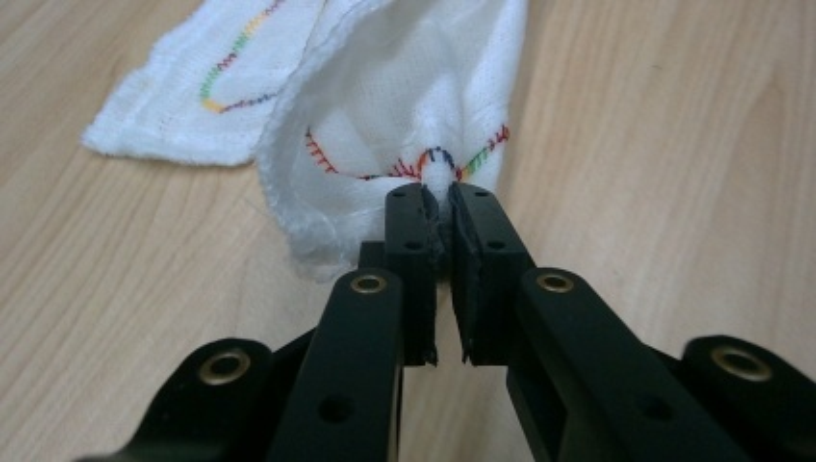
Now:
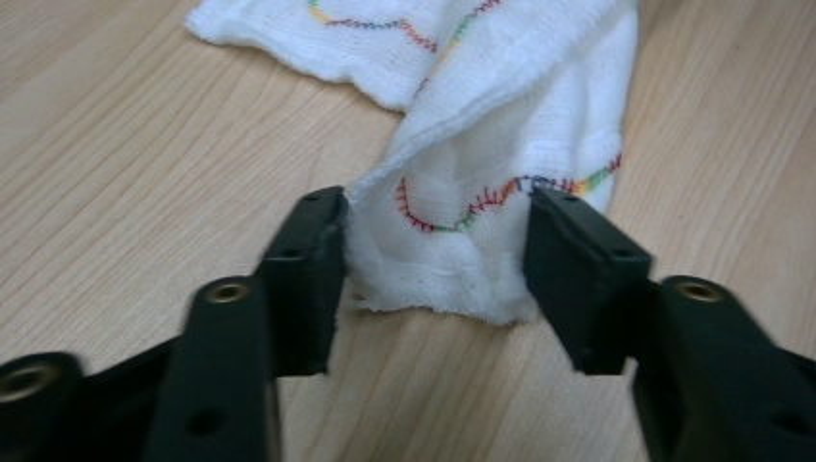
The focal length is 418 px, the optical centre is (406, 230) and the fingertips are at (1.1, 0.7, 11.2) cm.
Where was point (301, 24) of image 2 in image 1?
[195, 119]
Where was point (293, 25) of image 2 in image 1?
[188, 123]
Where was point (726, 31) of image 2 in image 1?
[645, 49]
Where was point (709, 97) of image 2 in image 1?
[634, 130]
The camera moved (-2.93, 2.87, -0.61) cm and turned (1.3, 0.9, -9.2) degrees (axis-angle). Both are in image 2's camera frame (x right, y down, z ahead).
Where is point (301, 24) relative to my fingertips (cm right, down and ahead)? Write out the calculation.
In image 1: (195, 119)
Lens distortion: small
Corrected for the turn = (195, 119) rotated by (-1.3, -0.9, 9.2) degrees = (208, 95)
Shift in x = 208 − 301 = -93 px
Pixels from centre = 208 − 406 = -198 px
Depth = (focal length × move right − pixels from centre × move ahead) ÷ shift = (418 × (-2.93) − (-198) × (-0.61)) ÷ (-93) = (-1224.74 − 120.78) ÷ (-93) = -1345.52 ÷ (-93) = 14.5 cm
Right of the camera = (x − centre x) × depth ÷ focal length = (301 − 406) × 14.5 ÷ 418 = -3.6 cm
Down from the camera = (y − centre y) × depth ÷ focal length = (24 − 230) × 14.5 ÷ 418 = -7.1 cm
From the fingertips = (right, down, depth) − fingertips = (-3.6, -7.1, 14.5) − (1.1, 0.7, 11.2) = (-4.7, -7.8, 3.3) cm
Between the fingers? no
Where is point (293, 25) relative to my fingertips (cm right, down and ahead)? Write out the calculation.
In image 1: (188, 123)
Lens distortion: small
Corrected for the turn = (188, 123) rotated by (-1.3, -0.9, 9.2) degrees = (200, 98)
Shift in x = 200 − 293 = -93 px
Pixels from centre = 200 − 406 = -206 px
Depth = (focal length × move right − pixels from centre × move ahead) ÷ shift = (418 × (-2.93) − (-206) × (-0.61)) ÷ (-93) = (-1224.74 − 125.66) ÷ (-93) = -1350.4 ÷ (-93) = 14.5 cm
Right of the camera = (x − centre x) × depth ÷ focal length = (293 − 406) × 14.5 ÷ 418 = -3.9 cm
Down from the camera = (y − centre y) × depth ÷ focal length = (25 − 230) × 14.5 ÷ 418 = -7.1 cm
From the fingertips = (right, down, depth) − fingertips = (-3.9, -7.1, 14.5) − (1.1, 0.7, 11.2) = (-5.0, -7.8, 3.3) cm
Between the fingers? no
